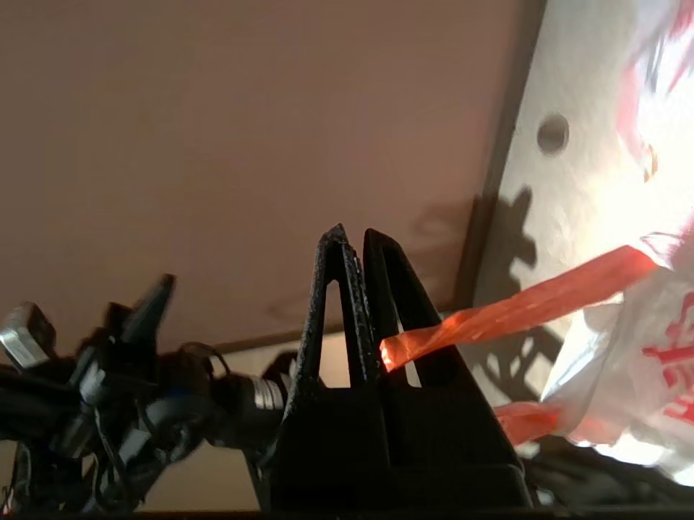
Q1. Point (455, 78): less than 10 inches from camera?
[1] No
[2] Yes
A1. [1]

Q2. Point (615, 195): less than 40 inches from camera?
[1] No
[2] Yes
A2. [2]

Q3. Point (351, 66): less than 50 inches from camera?
[1] Yes
[2] No
A3. [1]

Q4. Point (202, 211): less than 10 inches from camera?
[1] Yes
[2] No
A4. [2]

Q5. Point (259, 33): less than 50 inches from camera?
[1] Yes
[2] No
A5. [1]

Q6. Point (144, 365): less than 7 inches from camera?
[1] No
[2] Yes
A6. [1]

